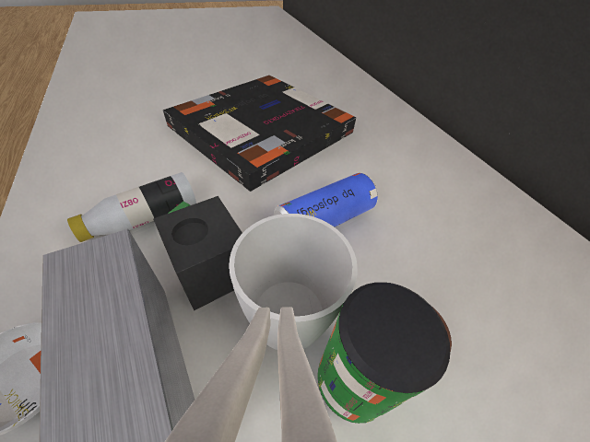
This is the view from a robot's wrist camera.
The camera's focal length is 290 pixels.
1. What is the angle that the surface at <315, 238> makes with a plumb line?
4°
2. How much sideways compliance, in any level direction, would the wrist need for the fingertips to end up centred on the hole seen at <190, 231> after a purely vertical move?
5.6 inches
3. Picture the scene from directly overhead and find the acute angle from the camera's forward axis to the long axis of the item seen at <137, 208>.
51°
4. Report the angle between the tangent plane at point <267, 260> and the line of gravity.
7°
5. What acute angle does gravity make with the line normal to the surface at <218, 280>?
90°
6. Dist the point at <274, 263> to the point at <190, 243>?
3.3 inches
